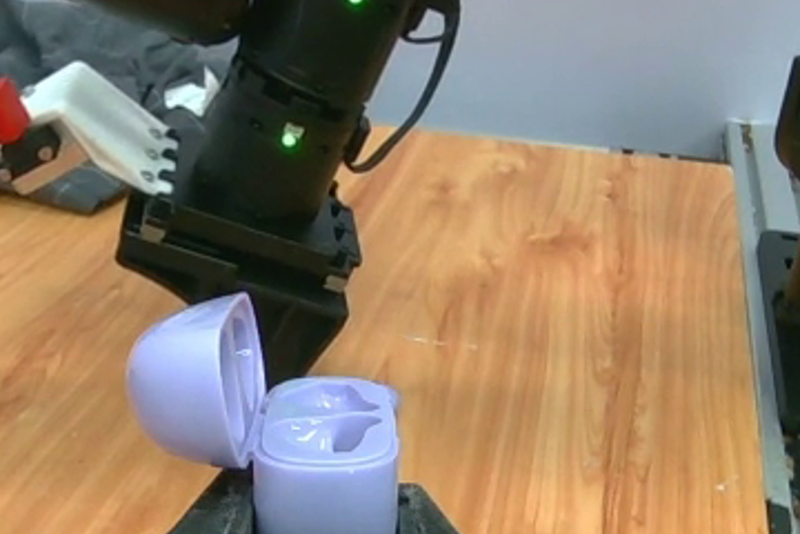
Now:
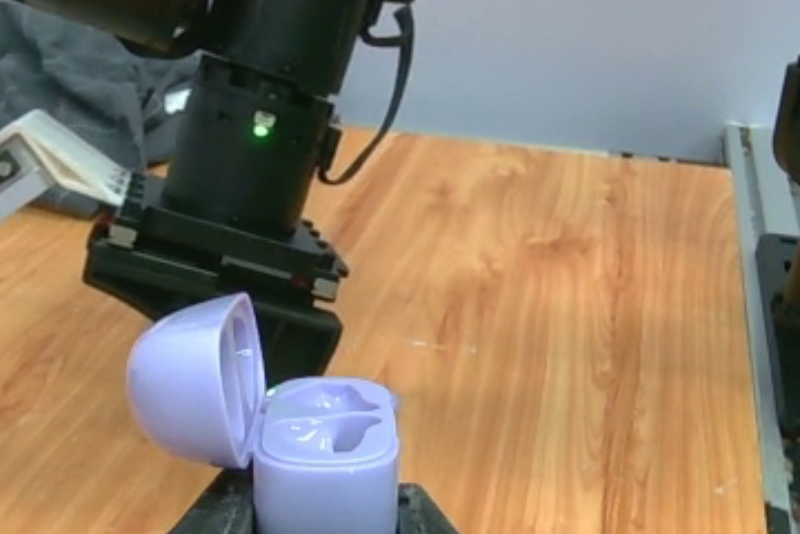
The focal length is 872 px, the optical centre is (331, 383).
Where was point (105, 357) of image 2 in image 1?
[105, 353]
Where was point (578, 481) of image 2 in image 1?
[579, 477]
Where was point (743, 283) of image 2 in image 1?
[744, 280]
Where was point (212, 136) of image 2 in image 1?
moved
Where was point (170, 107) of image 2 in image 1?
[170, 103]
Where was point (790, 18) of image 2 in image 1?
[791, 14]
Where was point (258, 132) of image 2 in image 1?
moved
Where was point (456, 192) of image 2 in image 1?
[457, 188]
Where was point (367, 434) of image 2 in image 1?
moved
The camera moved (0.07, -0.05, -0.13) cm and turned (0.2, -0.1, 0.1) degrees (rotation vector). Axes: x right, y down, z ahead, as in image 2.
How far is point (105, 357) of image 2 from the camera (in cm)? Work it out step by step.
Same point in image 1: (105, 353)
Lens distortion: small
With the camera's turn undone = (105, 353) rotated by (-0.2, 0.1, -0.1) degrees = (107, 356)
Disparity in x = 107 - 105 = 2 px, too small to triangulate
Depth: about 47.7 cm
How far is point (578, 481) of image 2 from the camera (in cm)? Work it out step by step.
Same point in image 1: (579, 477)
Lens distortion: small
With the camera's turn undone = (579, 477) rotated by (-0.2, 0.1, -0.1) degrees = (581, 480)
Disparity in x = 581 - 578 = 3 px, too small to triangulate
Depth: about 39.7 cm
